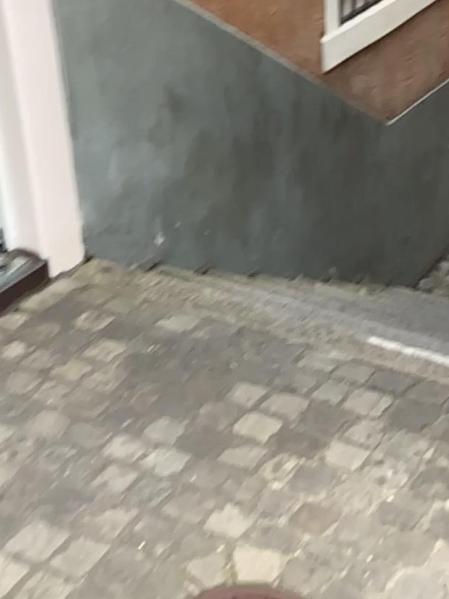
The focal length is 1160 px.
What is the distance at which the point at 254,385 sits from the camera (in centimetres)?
282

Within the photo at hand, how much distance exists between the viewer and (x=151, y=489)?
2463 millimetres

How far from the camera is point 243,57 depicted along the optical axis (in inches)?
157

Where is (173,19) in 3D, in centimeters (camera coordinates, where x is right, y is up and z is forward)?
(-16, 86, 356)

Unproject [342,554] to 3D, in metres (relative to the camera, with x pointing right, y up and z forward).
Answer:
(0.23, -0.49, 2.25)

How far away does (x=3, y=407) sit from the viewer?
276 centimetres

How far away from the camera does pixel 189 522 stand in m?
2.37

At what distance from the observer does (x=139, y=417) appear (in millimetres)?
2701

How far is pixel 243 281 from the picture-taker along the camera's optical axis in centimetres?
353

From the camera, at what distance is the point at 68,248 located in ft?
10.8

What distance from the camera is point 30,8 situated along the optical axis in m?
2.94
